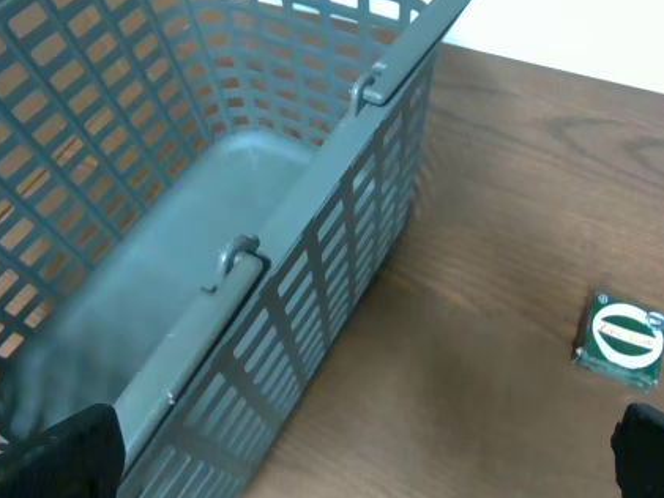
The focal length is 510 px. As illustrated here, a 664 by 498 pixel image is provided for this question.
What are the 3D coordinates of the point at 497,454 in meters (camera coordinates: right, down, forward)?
(0.131, 0.163, 0.395)

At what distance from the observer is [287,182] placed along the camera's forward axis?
538 mm

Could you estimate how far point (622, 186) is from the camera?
0.511 m

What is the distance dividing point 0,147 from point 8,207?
4.8cm

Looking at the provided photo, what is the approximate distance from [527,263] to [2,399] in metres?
0.475

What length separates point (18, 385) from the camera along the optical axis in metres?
0.445

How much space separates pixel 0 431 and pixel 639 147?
0.660m

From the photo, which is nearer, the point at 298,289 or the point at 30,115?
the point at 298,289

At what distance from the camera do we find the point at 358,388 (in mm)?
438

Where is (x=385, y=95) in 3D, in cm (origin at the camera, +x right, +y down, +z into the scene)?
(2.4, -6.9, 23.0)

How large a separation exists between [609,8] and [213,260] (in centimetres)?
49.7

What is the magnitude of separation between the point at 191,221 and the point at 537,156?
371 mm

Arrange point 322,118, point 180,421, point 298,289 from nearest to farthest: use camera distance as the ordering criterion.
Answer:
point 180,421 → point 298,289 → point 322,118

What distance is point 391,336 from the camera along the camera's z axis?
0.459 m

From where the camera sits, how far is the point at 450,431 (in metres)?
0.409

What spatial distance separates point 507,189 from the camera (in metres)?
0.527

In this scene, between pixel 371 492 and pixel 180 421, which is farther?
pixel 371 492

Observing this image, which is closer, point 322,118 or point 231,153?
point 322,118

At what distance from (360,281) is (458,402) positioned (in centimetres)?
13.2

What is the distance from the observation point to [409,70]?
235 millimetres

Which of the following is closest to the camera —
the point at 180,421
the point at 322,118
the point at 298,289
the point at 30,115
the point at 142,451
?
the point at 142,451

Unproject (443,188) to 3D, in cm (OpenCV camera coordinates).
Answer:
(12.0, -6.4, 53.9)

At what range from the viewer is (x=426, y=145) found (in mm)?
573
